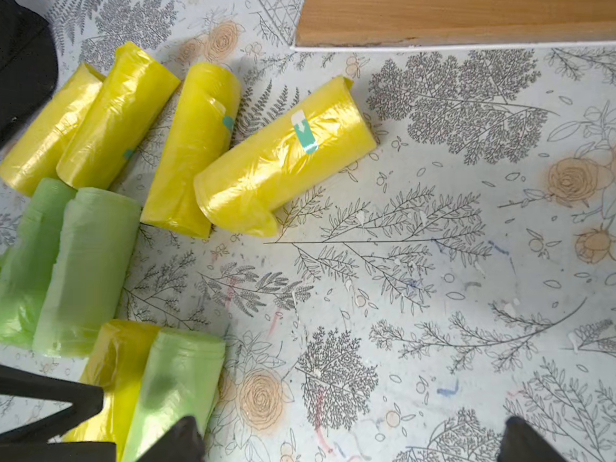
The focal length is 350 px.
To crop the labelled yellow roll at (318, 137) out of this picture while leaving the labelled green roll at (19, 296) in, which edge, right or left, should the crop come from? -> right
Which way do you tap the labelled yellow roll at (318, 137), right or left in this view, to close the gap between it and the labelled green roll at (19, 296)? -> left
